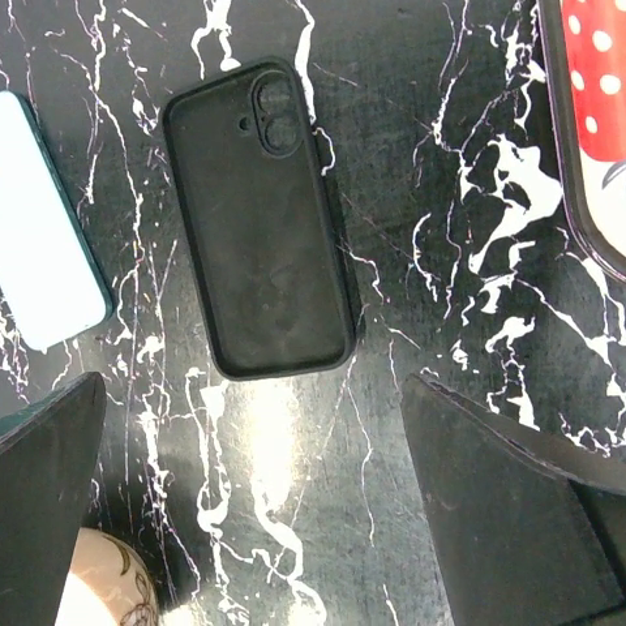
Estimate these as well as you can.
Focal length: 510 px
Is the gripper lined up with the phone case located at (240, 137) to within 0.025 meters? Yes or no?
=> yes
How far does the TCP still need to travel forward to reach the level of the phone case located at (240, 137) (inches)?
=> 6.0 inches
